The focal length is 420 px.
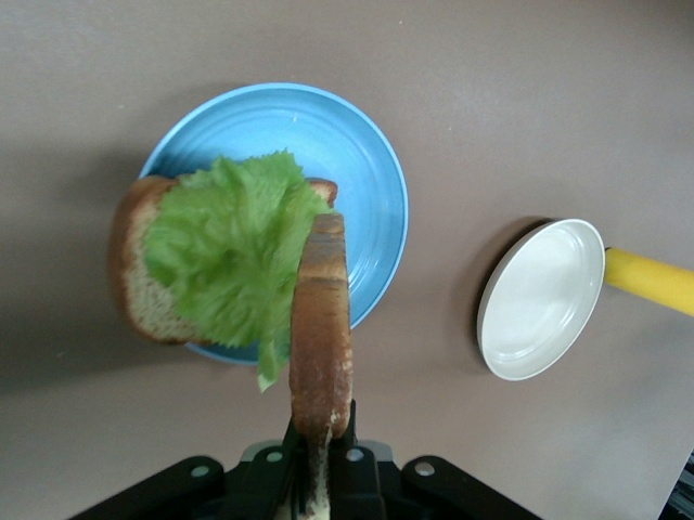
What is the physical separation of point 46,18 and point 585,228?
19.62 inches

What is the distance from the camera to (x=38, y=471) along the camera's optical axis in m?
0.29

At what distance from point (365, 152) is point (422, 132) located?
0.204 ft

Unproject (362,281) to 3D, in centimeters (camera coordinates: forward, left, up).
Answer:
(35.3, -1.0, -1.4)

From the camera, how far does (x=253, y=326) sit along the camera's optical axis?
10.14 inches

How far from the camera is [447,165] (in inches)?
14.57

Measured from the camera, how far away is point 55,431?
0.28m

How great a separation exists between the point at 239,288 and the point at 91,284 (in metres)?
0.10

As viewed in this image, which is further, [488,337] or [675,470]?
[675,470]

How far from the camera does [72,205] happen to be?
0.805 feet

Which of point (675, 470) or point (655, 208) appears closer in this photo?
point (655, 208)

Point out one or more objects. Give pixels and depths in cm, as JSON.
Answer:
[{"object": "top slice", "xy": [323, 324], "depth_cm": 11.7}, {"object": "ruffled lettuce leaf", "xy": [228, 255], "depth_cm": 24.9}, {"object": "bottom slice", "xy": [135, 287], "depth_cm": 23.3}]

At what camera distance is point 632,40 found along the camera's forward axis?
431 millimetres

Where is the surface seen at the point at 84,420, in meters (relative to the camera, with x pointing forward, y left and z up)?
(0.292, 0.187, -0.110)

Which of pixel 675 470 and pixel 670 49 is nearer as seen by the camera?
pixel 670 49

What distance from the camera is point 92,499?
1.032ft

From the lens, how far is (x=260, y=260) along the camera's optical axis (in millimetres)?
252

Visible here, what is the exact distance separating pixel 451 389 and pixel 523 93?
1.055ft
